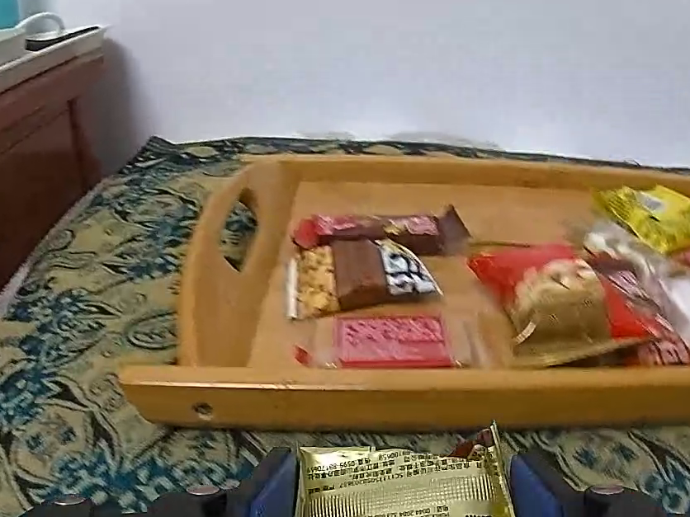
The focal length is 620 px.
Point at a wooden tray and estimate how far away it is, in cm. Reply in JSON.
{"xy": [238, 371], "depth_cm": 21.6}
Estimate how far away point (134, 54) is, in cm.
55.1
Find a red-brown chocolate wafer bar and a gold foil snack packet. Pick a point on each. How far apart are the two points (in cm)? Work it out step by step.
Red-brown chocolate wafer bar: pixel (422, 233), depth ~ 32.5 cm
Gold foil snack packet: pixel (371, 509), depth ~ 14.3 cm
Offset in the image plane ~ 9.1 cm
Depth offset = 32.5 - 14.3 = 18.2 cm
Distance = sqrt(offset in the image plane**2 + depth offset**2) = sqrt(9.1**2 + 18.2**2) = 20.3 cm
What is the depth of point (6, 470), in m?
0.208
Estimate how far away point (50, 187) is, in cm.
43.3
